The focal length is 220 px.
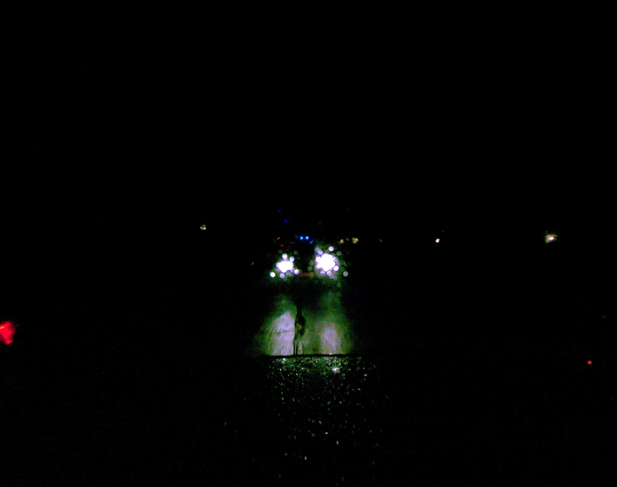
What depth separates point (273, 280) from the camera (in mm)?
10170

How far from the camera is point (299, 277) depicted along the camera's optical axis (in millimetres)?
7079

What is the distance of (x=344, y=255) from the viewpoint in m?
26.0

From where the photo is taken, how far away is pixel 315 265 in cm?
743

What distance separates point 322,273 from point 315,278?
0.66 metres

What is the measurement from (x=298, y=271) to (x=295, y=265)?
0.75ft

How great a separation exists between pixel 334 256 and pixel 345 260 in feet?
17.6

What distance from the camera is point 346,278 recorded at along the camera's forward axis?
32.2 feet

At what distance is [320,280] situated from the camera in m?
7.32

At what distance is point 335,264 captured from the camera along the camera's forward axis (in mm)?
16126

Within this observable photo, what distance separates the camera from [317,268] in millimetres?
7348

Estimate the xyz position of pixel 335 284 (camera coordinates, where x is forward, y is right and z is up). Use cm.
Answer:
(854, 103, -152)

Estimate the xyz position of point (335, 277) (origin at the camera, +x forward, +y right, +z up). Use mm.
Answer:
(10251, 1241, -1478)

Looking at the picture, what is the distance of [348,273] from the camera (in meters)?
11.3

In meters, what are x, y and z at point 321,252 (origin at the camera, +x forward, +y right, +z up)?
(9.11, 0.49, -0.27)
